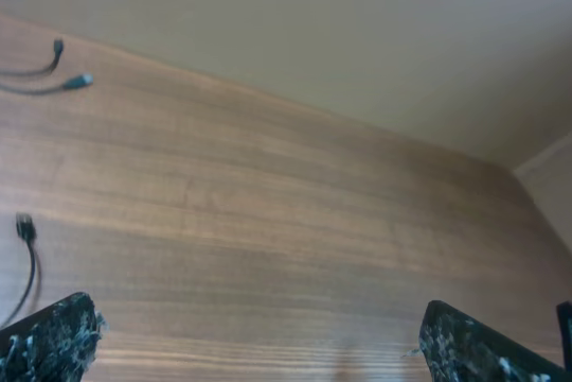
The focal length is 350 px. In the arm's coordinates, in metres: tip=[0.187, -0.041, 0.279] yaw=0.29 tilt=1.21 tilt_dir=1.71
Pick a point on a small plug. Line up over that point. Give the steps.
Small plug: at (25, 228)
Going straight down, the gripper lands: below the picture
Offset right in the picture ≈ -0.162 m
Offset up in the picture ≈ 0.177 m
Picture right, in the arm's axes = (cos(yaw), sin(yaw)) = (cos(0.29), sin(0.29)) = (0.958, 0.286)
Picture up, in the arm's axes = (-sin(yaw), cos(yaw)) = (-0.286, 0.958)
Move = offset right × picture right + offset up × picture up = -0.162 × (0.958, 0.286) + 0.177 × (-0.286, 0.958) = (-0.206, 0.123) m
New position = tip + move = (0.187, -0.041) + (-0.206, 0.123) = (-0.019, 0.082) m
Length of the move = √((-0.206)² + 0.123²) = 0.240 m
Already lined up (within 0.02 m)? 0.240 ≥ 0.02, so no
